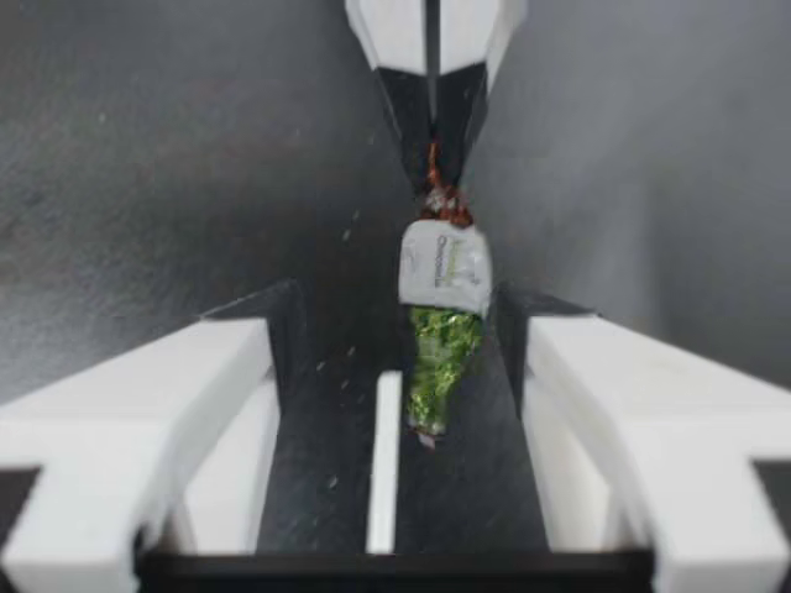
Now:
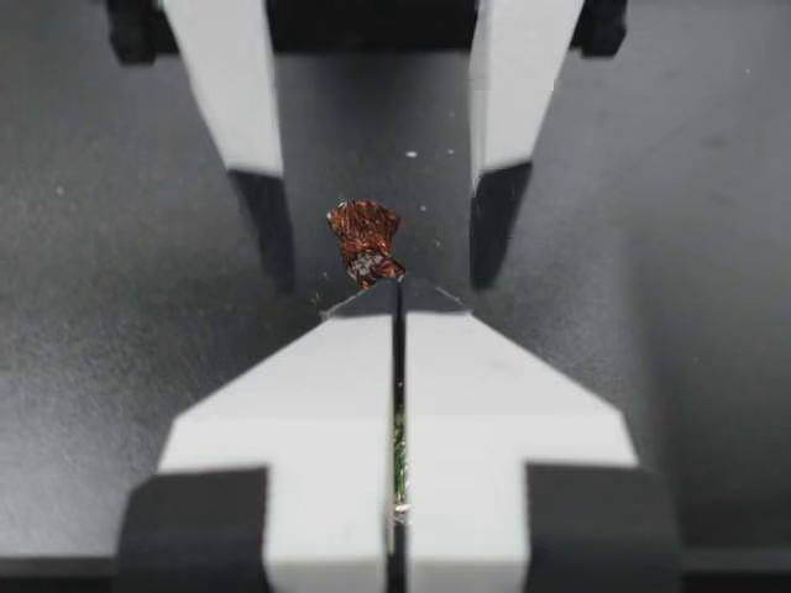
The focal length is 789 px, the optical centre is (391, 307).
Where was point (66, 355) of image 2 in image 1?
[106, 277]
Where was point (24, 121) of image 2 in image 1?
[66, 48]
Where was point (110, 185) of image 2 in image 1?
[150, 116]
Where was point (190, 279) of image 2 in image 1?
[227, 212]
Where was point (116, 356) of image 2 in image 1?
[155, 281]
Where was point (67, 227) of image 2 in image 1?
[108, 155]
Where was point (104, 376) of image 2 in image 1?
[143, 299]
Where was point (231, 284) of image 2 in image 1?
[266, 218]
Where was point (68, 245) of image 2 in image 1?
[109, 172]
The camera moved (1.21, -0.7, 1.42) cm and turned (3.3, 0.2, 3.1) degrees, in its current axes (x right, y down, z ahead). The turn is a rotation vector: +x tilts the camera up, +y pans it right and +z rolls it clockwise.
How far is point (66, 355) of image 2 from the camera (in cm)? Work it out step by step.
Same point in image 1: (106, 277)
Lens distortion: small
With the camera's turn undone = (106, 277) rotated by (-3.3, -0.2, -3.1) degrees = (103, 338)
Parallax in x = 103 - 66 = 37 px
Pixels from centre = 103 - 391 = -288 px
Depth = (focal length · move right - pixels from centre · move ahead) / parallax = (789 · 1.21 - (-288) · 1.42) / 37 = (954.69 - (-408.96)) / 37 = 1363.65 / 37 = 36.9 cm
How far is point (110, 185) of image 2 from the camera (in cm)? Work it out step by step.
Same point in image 1: (150, 116)
Lens distortion: small
With the camera's turn undone = (150, 116) rotated by (-3.3, -0.2, -3.1) degrees = (141, 176)
Parallax in x = 141 - 110 = 31 px
Pixels from centre = 141 - 391 = -250 px
Depth = (focal length · move right - pixels from centre · move ahead) / parallax = (789 · 1.21 - (-250) · 1.42) / 31 = (954.69 - (-355)) / 31 = 1309.69 / 31 = 42.2 cm
